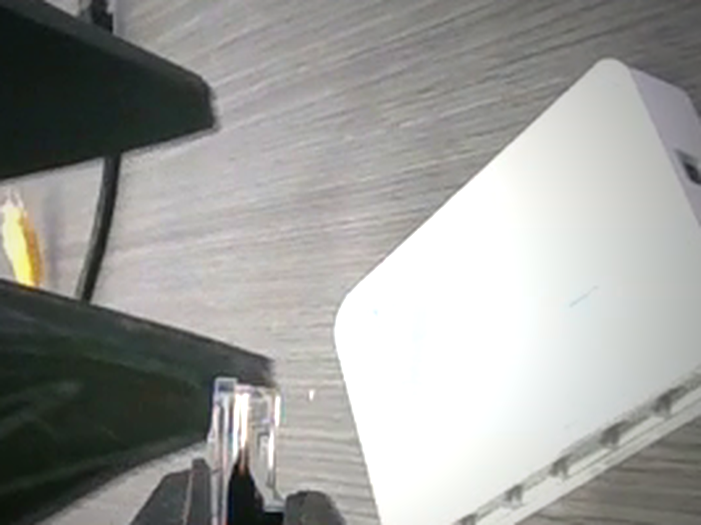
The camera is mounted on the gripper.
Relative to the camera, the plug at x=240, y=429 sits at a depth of 14.3 cm.
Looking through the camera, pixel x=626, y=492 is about 24.7 cm away.
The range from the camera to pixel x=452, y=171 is 31.0 cm.
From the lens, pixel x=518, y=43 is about 29.8 cm away.
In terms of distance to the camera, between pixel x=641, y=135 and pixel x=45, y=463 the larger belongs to pixel x=641, y=135.
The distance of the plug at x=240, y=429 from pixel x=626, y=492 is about 13.1 cm.
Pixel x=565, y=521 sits 25.9 cm from the camera.
